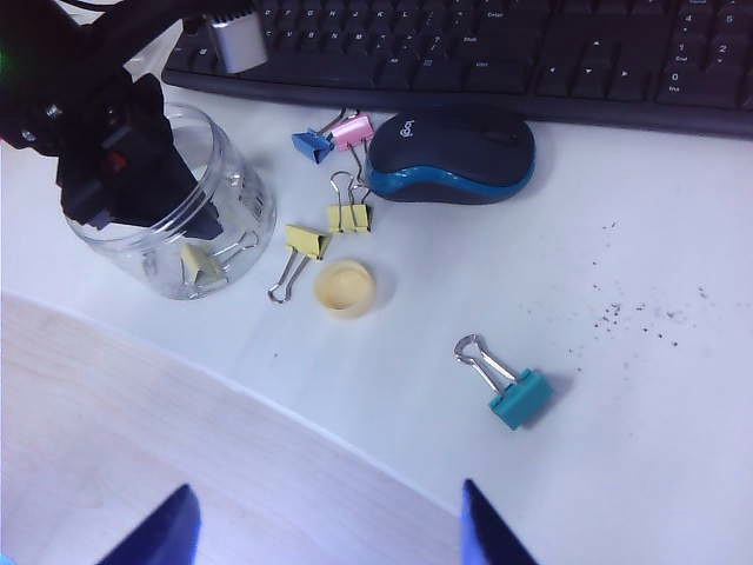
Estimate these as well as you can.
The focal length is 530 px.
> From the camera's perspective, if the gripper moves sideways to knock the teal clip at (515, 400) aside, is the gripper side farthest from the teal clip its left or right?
left
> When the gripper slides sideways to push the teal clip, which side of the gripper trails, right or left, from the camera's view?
left
